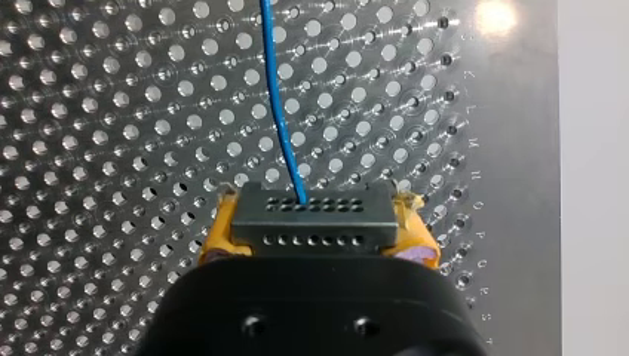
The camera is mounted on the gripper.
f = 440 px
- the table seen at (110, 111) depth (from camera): 271 mm
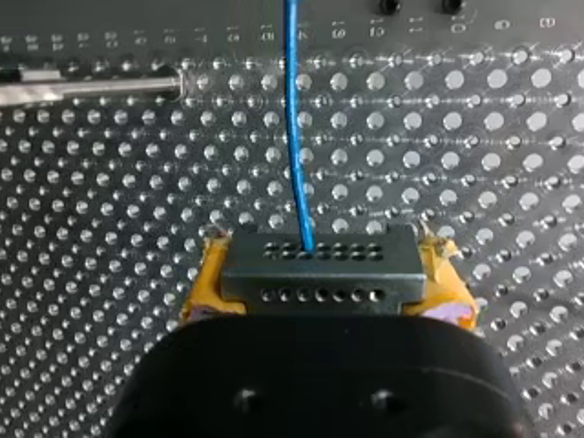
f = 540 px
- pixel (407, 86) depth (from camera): 279 mm
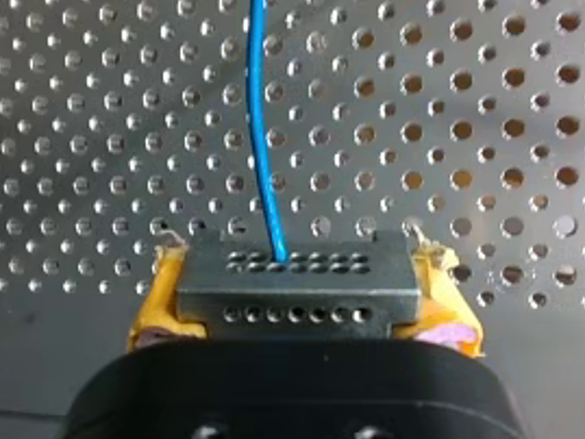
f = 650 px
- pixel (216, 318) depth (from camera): 116 mm
